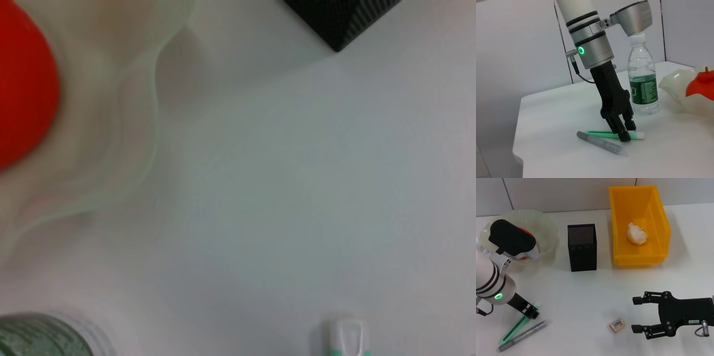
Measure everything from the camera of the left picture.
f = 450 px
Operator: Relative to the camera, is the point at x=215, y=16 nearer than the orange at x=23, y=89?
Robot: no
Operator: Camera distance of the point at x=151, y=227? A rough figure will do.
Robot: It's 206 millimeters away.
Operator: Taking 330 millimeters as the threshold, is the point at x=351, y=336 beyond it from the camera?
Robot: no
